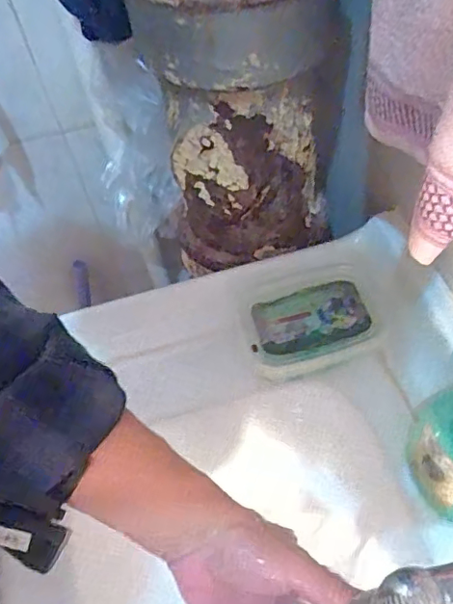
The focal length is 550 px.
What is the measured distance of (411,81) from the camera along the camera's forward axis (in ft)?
1.04

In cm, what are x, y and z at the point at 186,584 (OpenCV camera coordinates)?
(-2.7, 19.5, 37.2)

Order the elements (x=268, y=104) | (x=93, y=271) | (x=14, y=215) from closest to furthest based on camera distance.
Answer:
1. (x=268, y=104)
2. (x=14, y=215)
3. (x=93, y=271)

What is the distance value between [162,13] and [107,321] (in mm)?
307

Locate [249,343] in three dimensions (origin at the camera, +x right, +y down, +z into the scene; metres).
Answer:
(0.023, 0.042, 0.545)

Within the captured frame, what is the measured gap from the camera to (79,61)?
61.5 centimetres

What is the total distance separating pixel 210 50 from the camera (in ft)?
1.45

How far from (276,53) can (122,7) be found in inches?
5.72

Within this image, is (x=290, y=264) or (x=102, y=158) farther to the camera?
(x=102, y=158)

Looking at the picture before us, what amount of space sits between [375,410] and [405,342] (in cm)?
7.4

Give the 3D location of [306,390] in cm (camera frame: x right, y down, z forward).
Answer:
(8.3, 9.3, 56.3)

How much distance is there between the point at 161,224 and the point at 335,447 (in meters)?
0.39

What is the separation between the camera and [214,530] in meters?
0.36

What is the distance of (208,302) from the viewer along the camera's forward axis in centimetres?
59.5

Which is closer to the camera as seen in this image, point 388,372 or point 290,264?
point 388,372

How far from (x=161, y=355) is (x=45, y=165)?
1.090 feet

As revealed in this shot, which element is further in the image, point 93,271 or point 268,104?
point 93,271

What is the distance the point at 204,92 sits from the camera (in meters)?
0.48

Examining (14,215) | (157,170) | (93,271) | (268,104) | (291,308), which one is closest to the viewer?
(268,104)

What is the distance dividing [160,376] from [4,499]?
0.891 ft

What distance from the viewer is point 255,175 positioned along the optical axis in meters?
0.54

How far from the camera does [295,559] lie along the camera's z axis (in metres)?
0.36

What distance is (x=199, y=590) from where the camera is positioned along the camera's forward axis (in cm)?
37.0
